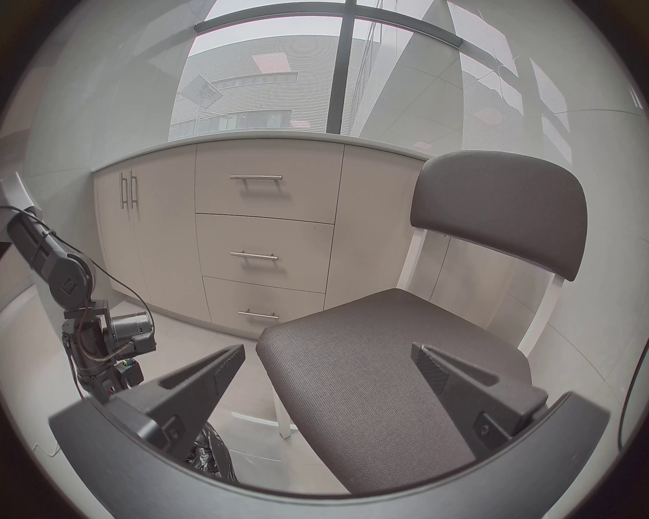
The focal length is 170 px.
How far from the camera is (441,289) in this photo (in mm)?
547

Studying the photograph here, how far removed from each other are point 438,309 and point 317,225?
1.215 feet

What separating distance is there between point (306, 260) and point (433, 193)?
38.1 centimetres

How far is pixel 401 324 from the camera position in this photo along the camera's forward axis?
0.896 ft

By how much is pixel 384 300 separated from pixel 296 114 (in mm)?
981

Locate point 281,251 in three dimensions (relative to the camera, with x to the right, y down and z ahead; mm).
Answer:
(-130, -24, 514)

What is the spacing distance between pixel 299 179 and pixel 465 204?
0.40 meters

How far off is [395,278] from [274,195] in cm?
44.6

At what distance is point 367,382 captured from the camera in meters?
0.16

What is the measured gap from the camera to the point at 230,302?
1.924ft

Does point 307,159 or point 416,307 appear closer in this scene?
point 416,307

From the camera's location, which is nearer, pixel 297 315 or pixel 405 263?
pixel 405 263

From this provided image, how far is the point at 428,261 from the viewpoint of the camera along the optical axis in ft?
1.69

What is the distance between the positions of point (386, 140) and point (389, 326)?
94.1cm

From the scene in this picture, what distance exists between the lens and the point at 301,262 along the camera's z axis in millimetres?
526

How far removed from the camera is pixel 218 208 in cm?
46.9

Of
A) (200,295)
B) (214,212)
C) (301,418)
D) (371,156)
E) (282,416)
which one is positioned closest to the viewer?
(301,418)

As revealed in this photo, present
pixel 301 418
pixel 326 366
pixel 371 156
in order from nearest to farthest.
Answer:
pixel 301 418 → pixel 326 366 → pixel 371 156

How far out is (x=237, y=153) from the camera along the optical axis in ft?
1.36

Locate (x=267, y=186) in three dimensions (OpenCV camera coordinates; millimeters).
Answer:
(-160, -202, 448)

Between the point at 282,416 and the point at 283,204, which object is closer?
the point at 282,416

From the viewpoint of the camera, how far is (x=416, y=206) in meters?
0.38

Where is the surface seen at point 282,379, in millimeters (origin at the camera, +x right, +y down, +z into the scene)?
(-46, 131, 165)
